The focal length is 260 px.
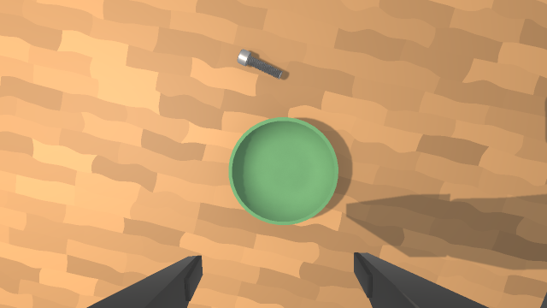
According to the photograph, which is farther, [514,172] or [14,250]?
[14,250]

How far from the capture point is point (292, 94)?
0.762 feet

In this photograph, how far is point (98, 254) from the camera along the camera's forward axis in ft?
0.853

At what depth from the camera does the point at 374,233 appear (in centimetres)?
24.6

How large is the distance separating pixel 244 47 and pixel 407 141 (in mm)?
167

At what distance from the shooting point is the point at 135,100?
0.238 metres

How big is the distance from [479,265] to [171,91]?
1.088 ft

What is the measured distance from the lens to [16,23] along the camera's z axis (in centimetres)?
23.3

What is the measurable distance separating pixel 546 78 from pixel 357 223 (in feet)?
0.669

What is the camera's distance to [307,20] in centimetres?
22.3

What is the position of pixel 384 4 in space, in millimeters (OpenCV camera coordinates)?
(93, -127, 219)

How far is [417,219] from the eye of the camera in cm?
24.3

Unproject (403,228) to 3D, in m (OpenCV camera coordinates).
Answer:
(0.123, 0.070, 0.245)

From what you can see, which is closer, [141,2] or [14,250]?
[141,2]

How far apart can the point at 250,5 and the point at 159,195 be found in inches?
7.52

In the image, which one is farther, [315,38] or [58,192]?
[58,192]

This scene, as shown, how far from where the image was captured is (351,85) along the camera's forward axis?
229 mm
